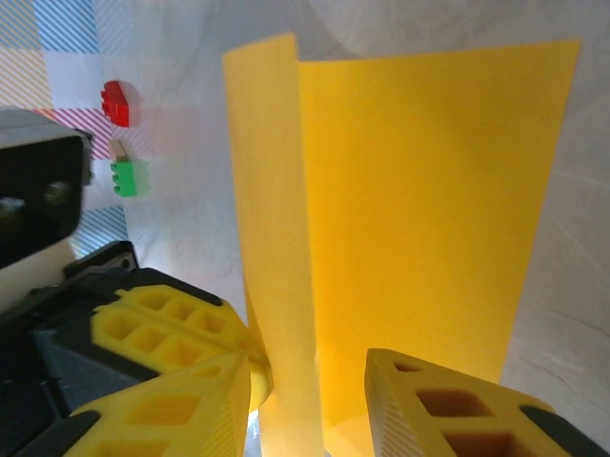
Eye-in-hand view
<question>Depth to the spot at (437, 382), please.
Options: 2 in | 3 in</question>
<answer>3 in</answer>
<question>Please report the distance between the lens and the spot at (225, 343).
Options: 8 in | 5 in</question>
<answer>5 in</answer>
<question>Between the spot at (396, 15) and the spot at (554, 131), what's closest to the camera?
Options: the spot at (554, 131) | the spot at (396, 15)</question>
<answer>the spot at (554, 131)</answer>
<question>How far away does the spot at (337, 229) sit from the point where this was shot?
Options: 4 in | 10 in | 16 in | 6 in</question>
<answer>6 in</answer>
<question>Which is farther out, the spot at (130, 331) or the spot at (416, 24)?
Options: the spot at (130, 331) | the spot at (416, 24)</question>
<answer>the spot at (130, 331)</answer>
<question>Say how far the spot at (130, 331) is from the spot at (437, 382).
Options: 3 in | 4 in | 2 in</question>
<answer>4 in</answer>
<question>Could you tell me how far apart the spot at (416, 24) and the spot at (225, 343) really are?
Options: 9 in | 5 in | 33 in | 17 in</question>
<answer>5 in</answer>
